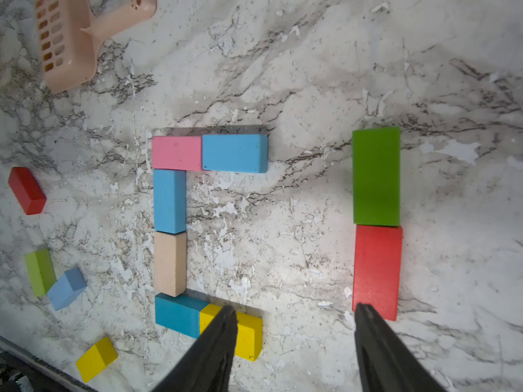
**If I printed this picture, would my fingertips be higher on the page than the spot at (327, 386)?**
yep

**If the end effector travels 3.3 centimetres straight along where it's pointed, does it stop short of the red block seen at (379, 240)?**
yep

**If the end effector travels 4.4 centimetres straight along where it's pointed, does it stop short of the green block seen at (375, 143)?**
yep

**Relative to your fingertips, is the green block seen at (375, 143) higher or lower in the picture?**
higher

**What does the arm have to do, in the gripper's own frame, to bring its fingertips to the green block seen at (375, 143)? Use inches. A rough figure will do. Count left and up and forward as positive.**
-2, 2, 3

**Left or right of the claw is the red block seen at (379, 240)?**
right

